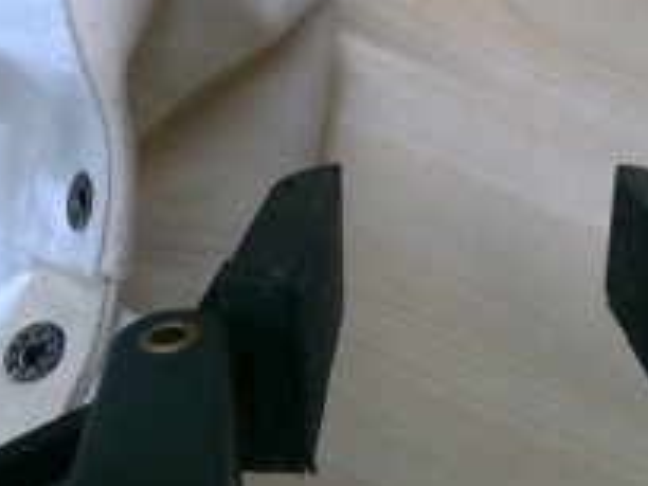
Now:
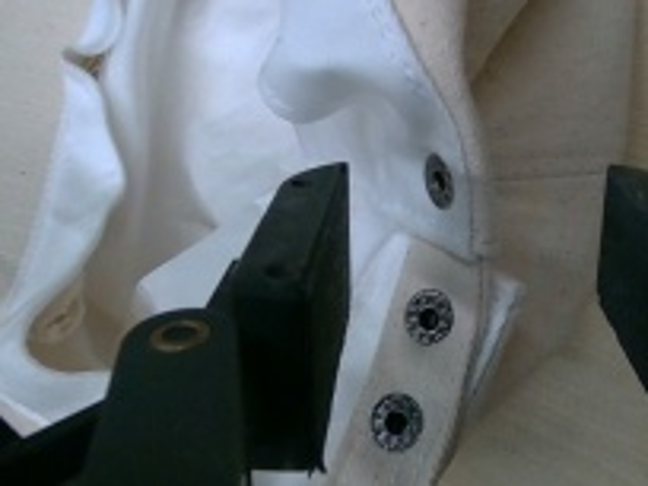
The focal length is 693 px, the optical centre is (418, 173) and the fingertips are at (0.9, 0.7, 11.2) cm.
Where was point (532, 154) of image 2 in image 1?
[200, 228]
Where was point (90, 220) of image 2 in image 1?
out of view
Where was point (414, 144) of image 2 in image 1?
[63, 159]
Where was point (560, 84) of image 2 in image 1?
[240, 168]
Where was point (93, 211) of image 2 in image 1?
out of view
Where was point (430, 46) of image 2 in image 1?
[95, 46]
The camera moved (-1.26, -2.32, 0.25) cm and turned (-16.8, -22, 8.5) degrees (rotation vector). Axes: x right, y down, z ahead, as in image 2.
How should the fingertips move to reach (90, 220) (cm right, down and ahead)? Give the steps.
Same point in image 1: out of view, so can't triangulate
Depth ~ 20.2 cm
Right of the camera = (x - centre x) * depth / focal length = (90 - 418) * 20.2 / 693 = -9.6 cm
Down from the camera = (y - centre y) * depth / focal length = (220 - 173) * 20.2 / 693 = 1.4 cm
Offset = (right, down, depth) - fingertips = (-9.6, 1.4, 20.2) - (0.9, 0.7, 11.2) = (-10.5, 0.7, 9.0) cm
Is that point where the fingertips would close? no
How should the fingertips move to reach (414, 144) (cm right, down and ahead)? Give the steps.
Same point in image 1: (63, 159)
Lens distortion: small
Without the rotation = (63, 159) rotated by (16.8, 22, -8.5) degrees = (336, -9)
Parallax in y = -9 - 144 = -153 px
Pixels from centre = -9 - 173 = -182 px
Depth = (focal length * move down - pixels from centre * move ahead) / parallax = (693 * (-2.32) - (-182) * 0.25) / (-153) = (-1607.76 - (-45.5)) / (-153) = -1562.26 / (-153) = 10.2 cm
Right of the camera = (x - centre x) * depth / focal length = (414 - 418) * 10.2 / 693 = -0.1 cm
Down from the camera = (y - centre y) * depth / focal length = (144 - 173) * 10.2 / 693 = -0.4 cm
Offset = (right, down, depth) - fingertips = (-0.1, -0.4, 10.2) - (0.9, 0.7, 11.2) = (-1.0, -1.1, -1.0) cm
Is that point where the fingertips would close? maybe
